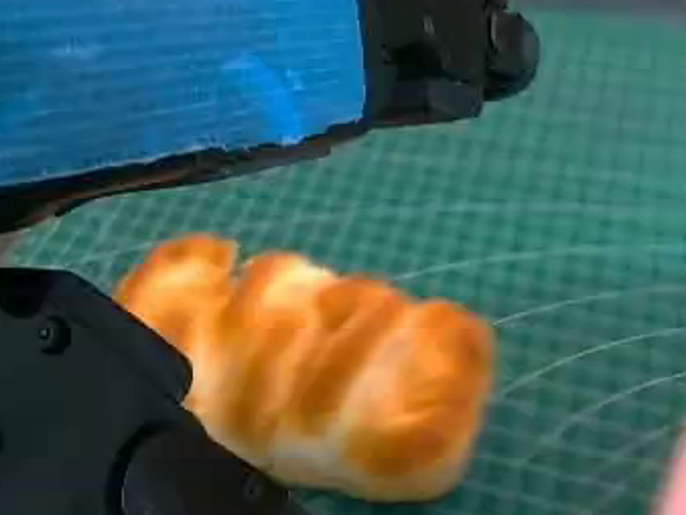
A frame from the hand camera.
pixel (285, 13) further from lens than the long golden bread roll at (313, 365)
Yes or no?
No
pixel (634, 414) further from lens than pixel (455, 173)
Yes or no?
No
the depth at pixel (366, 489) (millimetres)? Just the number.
209
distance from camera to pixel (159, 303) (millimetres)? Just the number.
226
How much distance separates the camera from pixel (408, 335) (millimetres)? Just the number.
214
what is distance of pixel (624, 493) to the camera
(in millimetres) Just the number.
222
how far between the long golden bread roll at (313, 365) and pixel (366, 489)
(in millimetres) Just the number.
36
